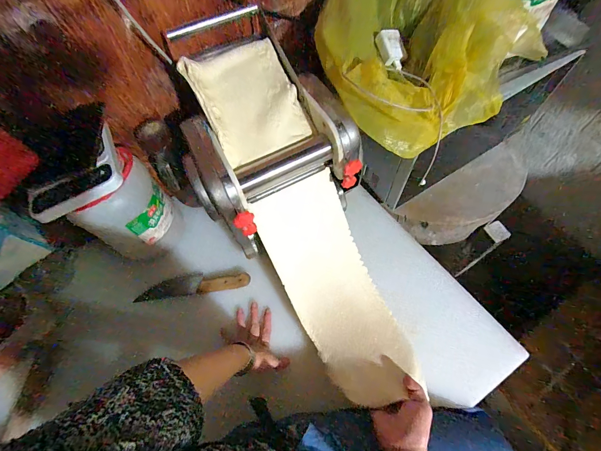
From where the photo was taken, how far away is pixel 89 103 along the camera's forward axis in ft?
1.820

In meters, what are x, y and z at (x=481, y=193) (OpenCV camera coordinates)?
(0.483, -0.084, 0.795)

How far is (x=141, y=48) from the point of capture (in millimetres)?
548

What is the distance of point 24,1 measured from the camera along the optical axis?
42.7 cm

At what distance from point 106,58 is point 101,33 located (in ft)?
0.127

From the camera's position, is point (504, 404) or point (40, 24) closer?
point (40, 24)

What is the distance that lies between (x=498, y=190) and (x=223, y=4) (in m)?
0.786

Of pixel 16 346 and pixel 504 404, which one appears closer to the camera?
pixel 16 346

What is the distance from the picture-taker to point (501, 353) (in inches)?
22.82

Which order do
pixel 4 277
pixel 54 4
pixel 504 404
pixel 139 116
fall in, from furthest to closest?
pixel 504 404 > pixel 139 116 > pixel 4 277 > pixel 54 4

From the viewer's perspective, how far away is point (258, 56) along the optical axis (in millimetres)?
553

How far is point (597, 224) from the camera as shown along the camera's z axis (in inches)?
35.79

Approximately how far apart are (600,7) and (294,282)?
3.350 ft

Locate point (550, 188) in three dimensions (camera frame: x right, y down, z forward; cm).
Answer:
(83.7, -12.4, 99.8)

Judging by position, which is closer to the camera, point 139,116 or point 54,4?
point 54,4

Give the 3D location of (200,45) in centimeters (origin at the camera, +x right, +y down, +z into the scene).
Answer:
(-19.2, -34.7, 57.4)

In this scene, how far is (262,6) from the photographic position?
59.8 centimetres

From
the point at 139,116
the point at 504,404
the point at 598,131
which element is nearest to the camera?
the point at 139,116

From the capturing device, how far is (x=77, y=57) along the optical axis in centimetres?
50.7

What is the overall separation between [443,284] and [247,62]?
0.630 metres

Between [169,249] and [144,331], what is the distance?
20.9cm

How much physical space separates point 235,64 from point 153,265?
1.637 ft

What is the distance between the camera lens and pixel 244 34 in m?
0.610
